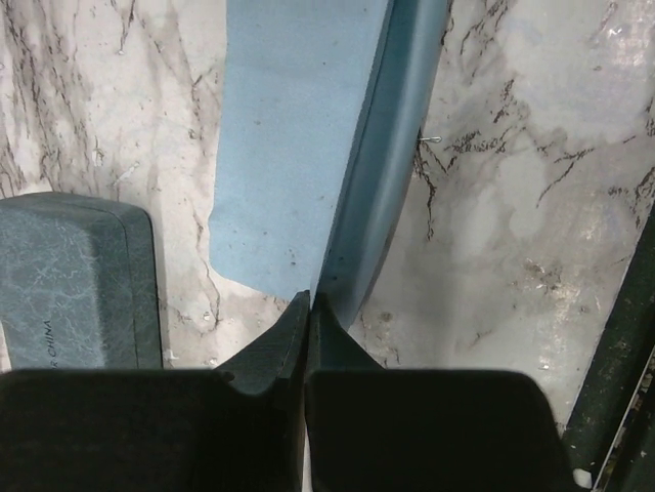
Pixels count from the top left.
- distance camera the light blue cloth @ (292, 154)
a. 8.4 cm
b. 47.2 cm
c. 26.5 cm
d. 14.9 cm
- d
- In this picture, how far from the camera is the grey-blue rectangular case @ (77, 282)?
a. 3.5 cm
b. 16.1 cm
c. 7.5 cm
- b
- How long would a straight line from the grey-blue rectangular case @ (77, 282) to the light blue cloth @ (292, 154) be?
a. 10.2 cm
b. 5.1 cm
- a
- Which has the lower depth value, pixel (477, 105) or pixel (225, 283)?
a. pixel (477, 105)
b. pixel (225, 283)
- a
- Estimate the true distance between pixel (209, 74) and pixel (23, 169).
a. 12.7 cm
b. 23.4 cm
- a
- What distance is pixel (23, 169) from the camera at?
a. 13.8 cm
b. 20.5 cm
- b
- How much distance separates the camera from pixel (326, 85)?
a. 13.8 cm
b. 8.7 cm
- a
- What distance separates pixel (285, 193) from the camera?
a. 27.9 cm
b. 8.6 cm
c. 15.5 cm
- c
